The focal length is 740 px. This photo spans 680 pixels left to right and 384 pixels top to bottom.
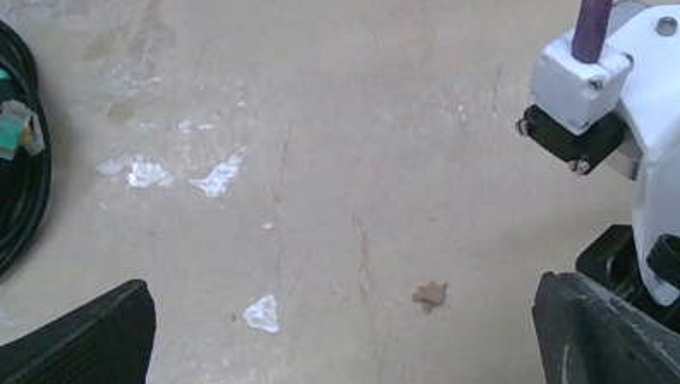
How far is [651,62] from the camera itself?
19.4 centimetres

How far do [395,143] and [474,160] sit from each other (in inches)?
1.57

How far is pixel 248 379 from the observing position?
0.344 metres

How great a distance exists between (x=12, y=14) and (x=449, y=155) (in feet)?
0.791

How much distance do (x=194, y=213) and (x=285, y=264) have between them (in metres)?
0.052

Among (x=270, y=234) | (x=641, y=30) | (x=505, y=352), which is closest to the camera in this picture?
(x=641, y=30)

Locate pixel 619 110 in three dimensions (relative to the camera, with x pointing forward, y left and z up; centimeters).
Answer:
(19.2, -7.5, 2.2)

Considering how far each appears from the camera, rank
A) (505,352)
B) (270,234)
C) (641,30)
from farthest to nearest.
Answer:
1. (270,234)
2. (505,352)
3. (641,30)

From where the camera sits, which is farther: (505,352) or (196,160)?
(196,160)

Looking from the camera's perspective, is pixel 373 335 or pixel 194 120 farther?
pixel 194 120

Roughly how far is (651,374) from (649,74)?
119 millimetres

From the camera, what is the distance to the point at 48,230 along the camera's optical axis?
14.47 inches

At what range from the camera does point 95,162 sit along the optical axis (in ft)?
1.229

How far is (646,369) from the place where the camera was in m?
0.097

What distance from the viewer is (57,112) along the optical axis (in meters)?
0.383

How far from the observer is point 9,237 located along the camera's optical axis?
35.2 cm

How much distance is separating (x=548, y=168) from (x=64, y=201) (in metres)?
0.237

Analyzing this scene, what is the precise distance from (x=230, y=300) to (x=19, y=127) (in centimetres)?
12.1

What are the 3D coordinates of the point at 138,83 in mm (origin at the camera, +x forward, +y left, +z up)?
(384, 102, 56)

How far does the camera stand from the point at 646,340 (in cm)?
10.9

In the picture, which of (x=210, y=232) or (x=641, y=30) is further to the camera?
(x=210, y=232)

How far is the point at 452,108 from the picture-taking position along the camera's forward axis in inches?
14.50

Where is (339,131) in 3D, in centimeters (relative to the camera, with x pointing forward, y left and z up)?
(37.0, 0.0, 3.1)
